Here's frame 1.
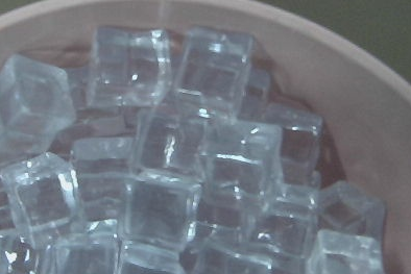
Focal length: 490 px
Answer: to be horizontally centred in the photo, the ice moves right.
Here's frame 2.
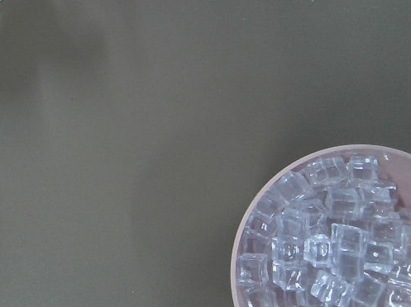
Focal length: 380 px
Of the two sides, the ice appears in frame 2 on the right.
